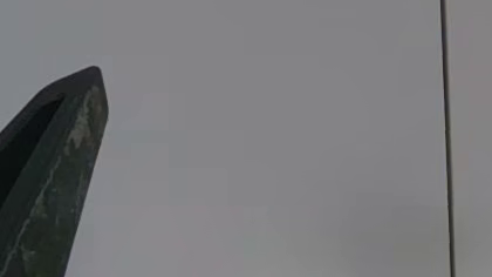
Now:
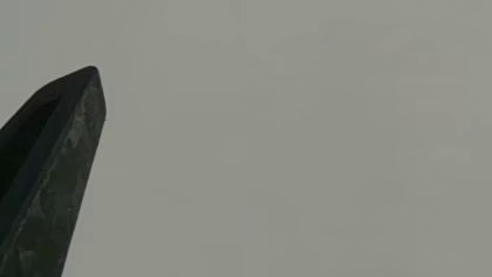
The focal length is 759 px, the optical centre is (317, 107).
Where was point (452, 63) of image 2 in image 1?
out of view
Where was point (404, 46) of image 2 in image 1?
out of view
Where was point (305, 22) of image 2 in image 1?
out of view
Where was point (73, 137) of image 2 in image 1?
on the gripper
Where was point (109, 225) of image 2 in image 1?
out of view
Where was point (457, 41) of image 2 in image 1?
out of view
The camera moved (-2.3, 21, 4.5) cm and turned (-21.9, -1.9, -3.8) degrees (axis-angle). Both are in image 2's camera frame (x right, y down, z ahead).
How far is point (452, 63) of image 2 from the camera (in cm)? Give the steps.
In image 1: out of view, so can't triangulate
Depth ≈ 28.5 cm
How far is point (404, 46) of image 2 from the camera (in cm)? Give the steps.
In image 1: out of view, so can't triangulate
Depth ≈ 29.6 cm
